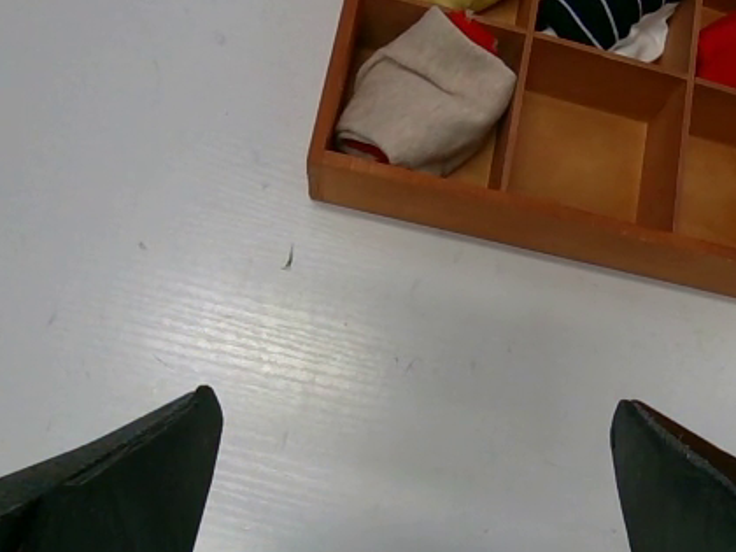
**Question:** Which sideways direction, left or right, would bring the gripper nearer to the striped sock @ (594, 9) as the camera sees it? Return JSON.
**Answer:** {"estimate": "right"}

**Question:** If you extend the line from the striped sock @ (594, 9) through the beige sock @ (431, 93) beyond the beige sock @ (431, 93), does it keep heading right or left horizontally? Return JSON.
**Answer:** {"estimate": "left"}

